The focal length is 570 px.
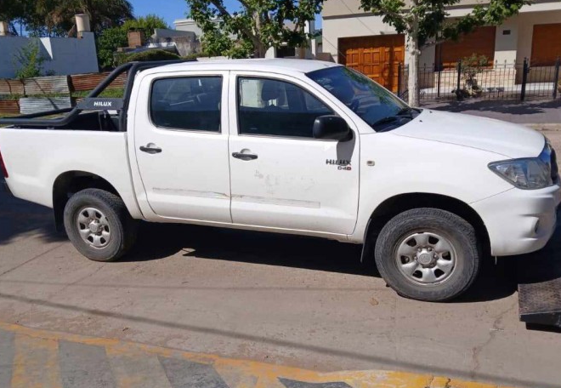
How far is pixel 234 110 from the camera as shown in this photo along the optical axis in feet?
16.5

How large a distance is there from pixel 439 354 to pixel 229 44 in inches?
425

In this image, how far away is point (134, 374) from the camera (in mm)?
3868

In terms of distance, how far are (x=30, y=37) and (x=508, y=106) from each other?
80.6ft

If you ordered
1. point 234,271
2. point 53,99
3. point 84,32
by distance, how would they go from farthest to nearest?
point 84,32 > point 53,99 > point 234,271

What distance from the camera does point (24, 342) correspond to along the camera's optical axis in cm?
442

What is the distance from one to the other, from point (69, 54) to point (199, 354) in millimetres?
32265

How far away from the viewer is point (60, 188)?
19.9ft

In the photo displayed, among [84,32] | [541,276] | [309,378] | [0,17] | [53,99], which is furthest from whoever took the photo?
[0,17]

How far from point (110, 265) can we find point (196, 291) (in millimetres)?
1271

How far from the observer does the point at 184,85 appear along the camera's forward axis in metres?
5.33

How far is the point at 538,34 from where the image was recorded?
21.0m

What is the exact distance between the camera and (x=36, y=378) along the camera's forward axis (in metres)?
3.88

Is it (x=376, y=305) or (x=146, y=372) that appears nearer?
(x=146, y=372)

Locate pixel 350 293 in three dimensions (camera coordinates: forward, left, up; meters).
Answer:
(5.03, -0.62, -0.87)

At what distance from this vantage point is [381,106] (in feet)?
16.9

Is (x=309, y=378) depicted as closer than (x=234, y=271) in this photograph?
Yes

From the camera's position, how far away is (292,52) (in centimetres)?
2419

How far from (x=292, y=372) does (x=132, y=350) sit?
122 cm

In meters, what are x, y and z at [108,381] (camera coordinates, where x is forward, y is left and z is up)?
(3.80, 1.14, -1.24)

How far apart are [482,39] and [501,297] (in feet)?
60.3

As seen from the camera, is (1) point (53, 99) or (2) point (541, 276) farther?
(1) point (53, 99)

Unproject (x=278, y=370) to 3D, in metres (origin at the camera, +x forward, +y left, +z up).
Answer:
(3.85, 0.01, -1.19)
